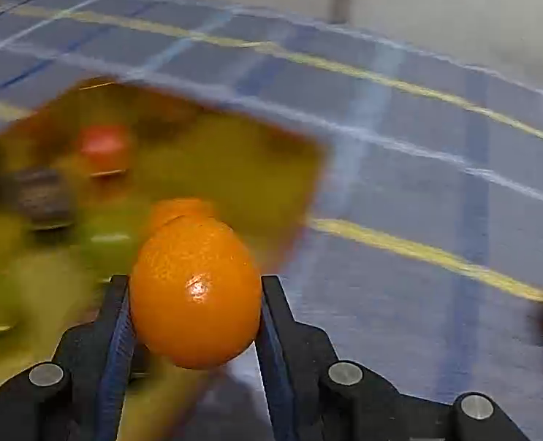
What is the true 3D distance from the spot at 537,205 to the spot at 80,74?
41.8 centimeters.
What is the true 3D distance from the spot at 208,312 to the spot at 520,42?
86.0 centimeters.
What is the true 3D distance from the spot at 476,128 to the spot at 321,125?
15.1 centimeters.
